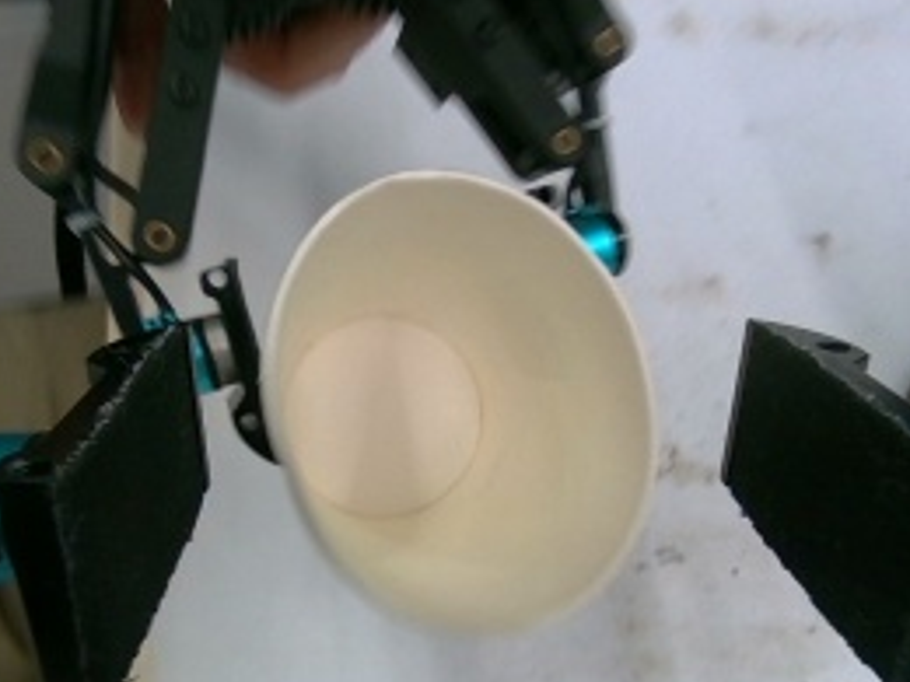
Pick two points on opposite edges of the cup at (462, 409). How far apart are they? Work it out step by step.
Actual span ≈ 8.0 cm
Edge pixels: (357, 198), (564, 611)
Span in the image = √((564 − 357)² + (611 − 198)²) = 462 px
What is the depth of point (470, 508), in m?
0.162
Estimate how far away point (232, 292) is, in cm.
14.6
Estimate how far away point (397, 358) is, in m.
0.164
